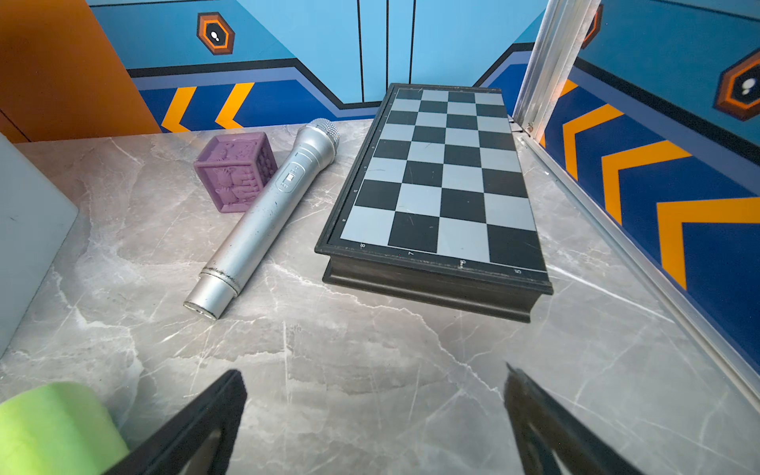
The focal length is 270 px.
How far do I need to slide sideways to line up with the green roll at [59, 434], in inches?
5.6 in left
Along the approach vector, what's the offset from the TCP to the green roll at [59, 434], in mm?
6 mm
